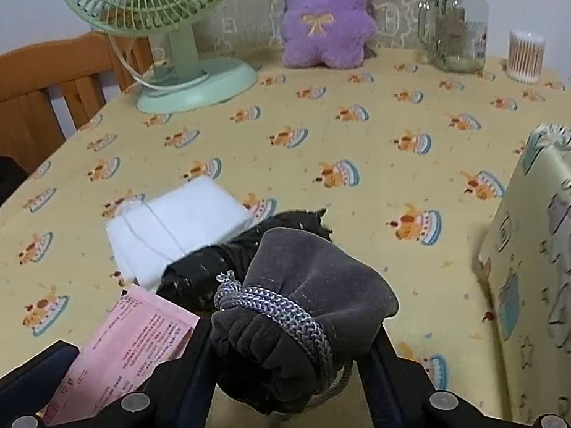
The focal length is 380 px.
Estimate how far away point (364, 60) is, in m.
0.519
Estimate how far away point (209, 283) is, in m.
0.167
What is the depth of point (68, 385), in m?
0.117
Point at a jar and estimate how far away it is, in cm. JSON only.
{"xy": [453, 18], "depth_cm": 41.7}
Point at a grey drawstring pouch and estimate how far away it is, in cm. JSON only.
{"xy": [306, 310], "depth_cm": 9.9}
